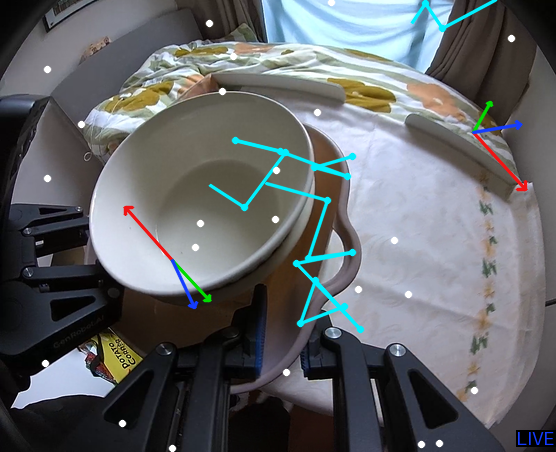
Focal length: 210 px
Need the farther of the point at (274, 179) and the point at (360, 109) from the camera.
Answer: the point at (360, 109)
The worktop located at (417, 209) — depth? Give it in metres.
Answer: roughly 0.205 m
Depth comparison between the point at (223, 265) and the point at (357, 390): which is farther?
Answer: the point at (223, 265)
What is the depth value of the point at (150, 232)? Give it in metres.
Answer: roughly 0.118 m
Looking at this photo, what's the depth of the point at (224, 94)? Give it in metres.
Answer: roughly 0.110 m
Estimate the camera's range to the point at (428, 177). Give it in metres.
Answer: roughly 0.221 m
